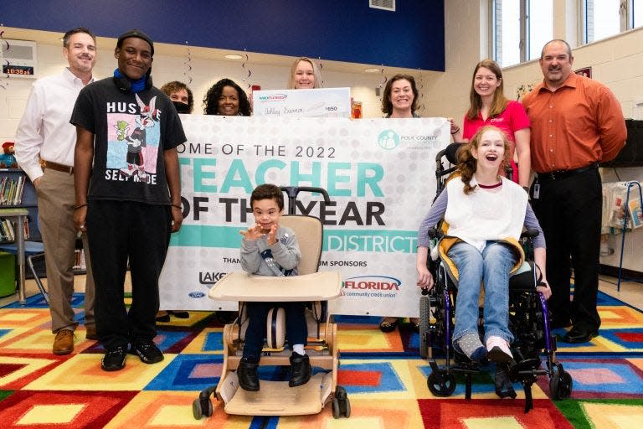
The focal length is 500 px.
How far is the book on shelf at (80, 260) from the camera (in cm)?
564.1
